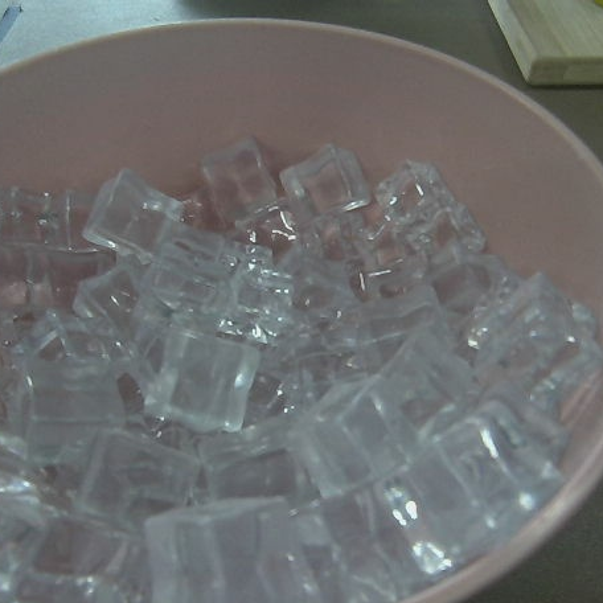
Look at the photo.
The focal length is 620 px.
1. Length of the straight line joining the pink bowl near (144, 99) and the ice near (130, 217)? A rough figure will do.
0.04 m
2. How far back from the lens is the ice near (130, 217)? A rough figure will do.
0.20 m
